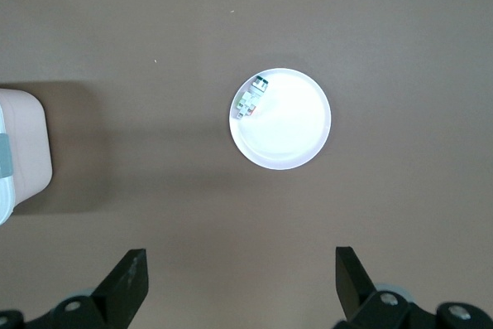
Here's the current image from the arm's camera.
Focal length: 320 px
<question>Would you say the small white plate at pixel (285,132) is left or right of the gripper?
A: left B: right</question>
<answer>B</answer>
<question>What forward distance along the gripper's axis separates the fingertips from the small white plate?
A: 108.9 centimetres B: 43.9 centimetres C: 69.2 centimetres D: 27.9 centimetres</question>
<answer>B</answer>
